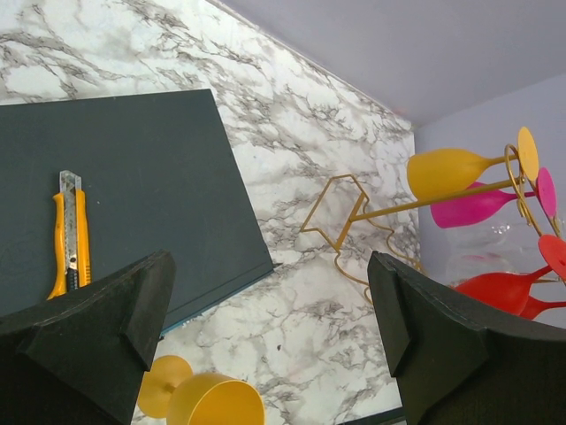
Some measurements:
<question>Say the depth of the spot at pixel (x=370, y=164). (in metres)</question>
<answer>about 0.816m</answer>
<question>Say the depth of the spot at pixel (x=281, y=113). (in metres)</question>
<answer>about 0.656m</answer>
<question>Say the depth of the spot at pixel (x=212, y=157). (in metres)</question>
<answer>about 0.495m</answer>
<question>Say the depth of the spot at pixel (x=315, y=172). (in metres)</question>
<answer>about 0.690m</answer>
